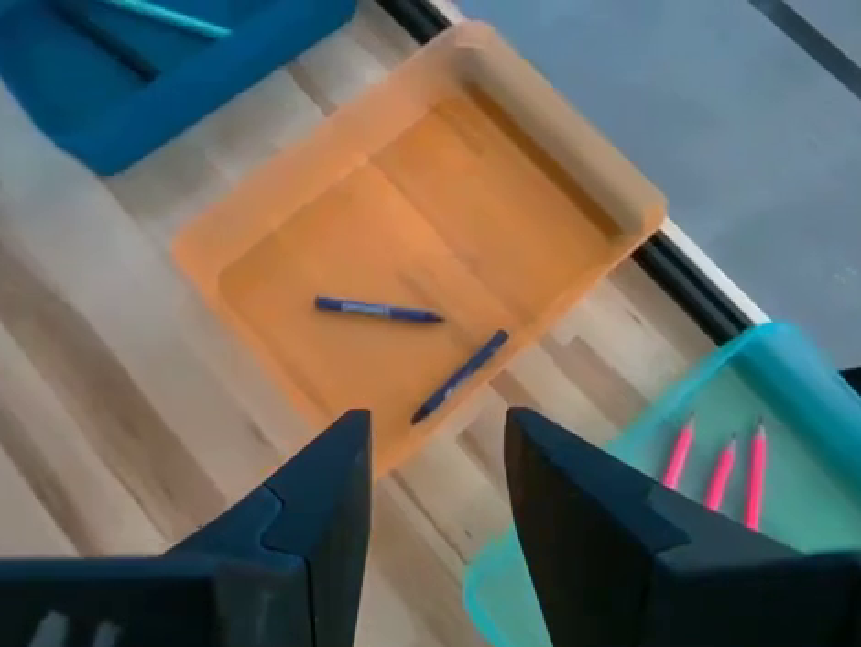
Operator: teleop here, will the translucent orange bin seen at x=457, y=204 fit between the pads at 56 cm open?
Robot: yes
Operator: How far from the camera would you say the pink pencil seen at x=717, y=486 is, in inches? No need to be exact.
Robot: 15 in
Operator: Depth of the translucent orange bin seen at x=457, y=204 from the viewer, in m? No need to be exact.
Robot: 0.43 m
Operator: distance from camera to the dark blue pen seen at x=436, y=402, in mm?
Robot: 393 mm
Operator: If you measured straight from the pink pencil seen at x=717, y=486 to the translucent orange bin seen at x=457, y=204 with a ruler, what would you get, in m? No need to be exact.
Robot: 0.26 m
